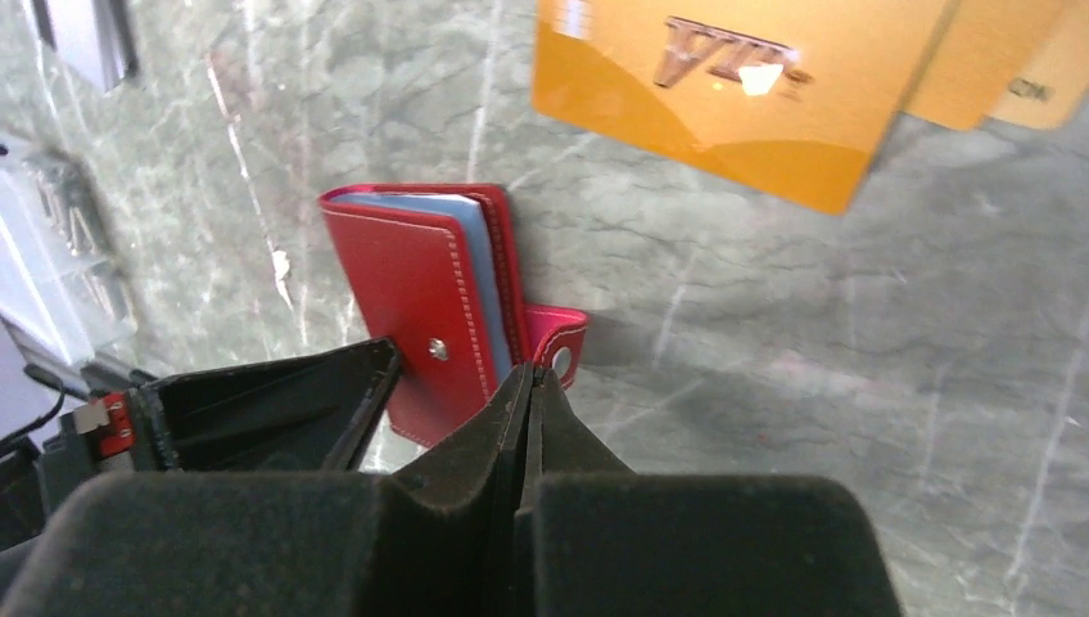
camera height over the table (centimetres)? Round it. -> 14
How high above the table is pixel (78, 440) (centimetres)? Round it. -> 11
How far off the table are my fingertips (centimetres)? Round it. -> 4
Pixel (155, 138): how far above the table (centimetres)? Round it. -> 0
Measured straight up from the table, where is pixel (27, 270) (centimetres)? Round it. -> 4
